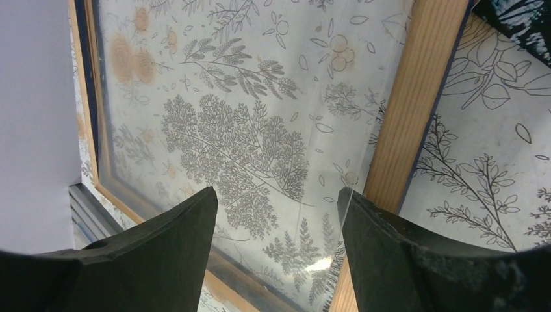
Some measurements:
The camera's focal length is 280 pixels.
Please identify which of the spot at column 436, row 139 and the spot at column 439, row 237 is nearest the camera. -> spot at column 439, row 237
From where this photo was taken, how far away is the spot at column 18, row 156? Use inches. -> 15.5
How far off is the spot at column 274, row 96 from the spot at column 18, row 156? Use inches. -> 16.9
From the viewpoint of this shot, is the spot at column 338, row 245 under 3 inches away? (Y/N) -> N.
